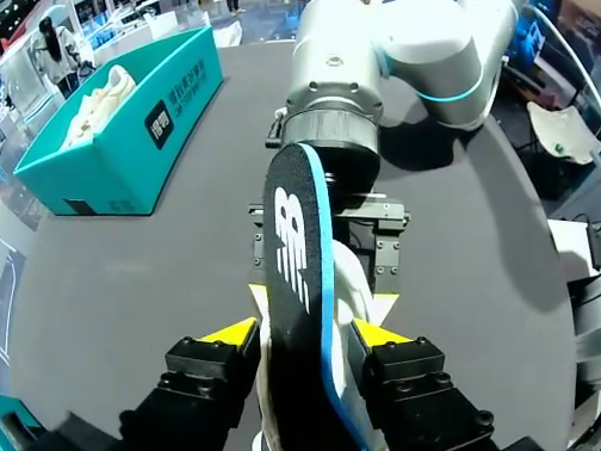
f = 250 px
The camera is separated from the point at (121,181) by 0.24 m.
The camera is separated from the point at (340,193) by 0.19 m.
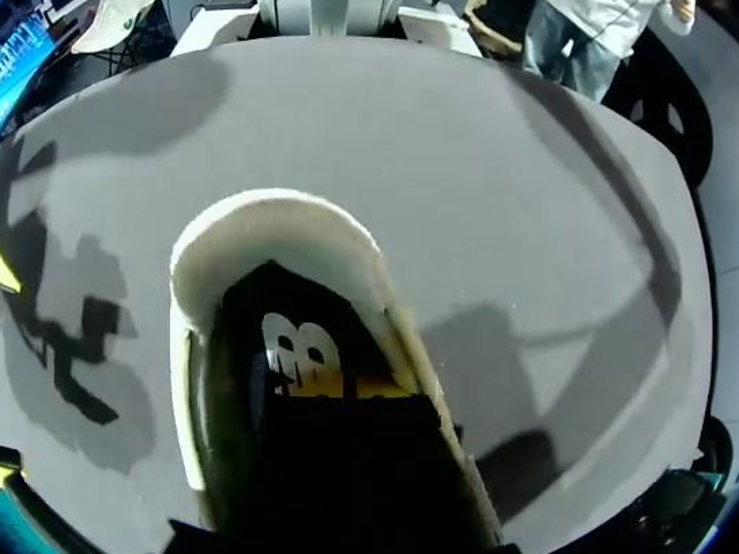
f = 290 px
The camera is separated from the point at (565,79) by 0.66 m.
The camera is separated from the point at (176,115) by 0.17 m.
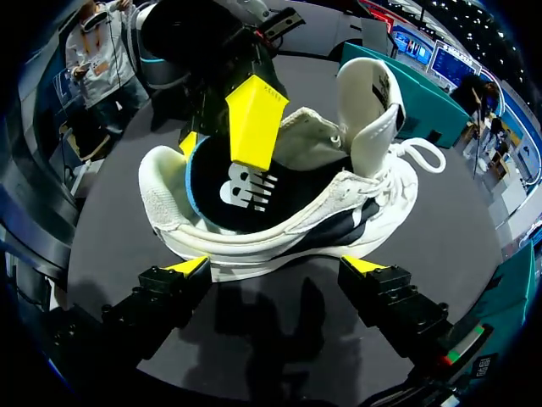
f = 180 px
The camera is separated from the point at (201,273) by 0.09 m.
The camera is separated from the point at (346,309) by 0.14 m.
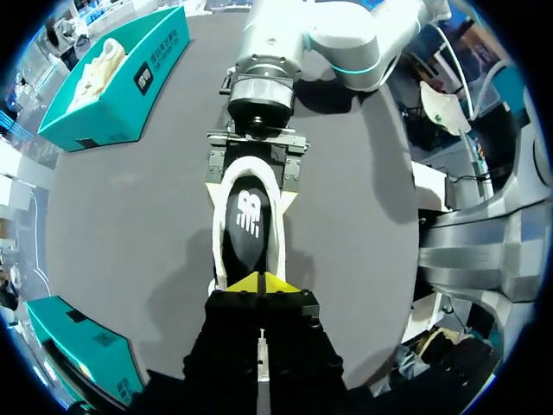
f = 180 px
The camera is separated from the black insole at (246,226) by 0.23 m.
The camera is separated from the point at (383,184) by 0.32 m.
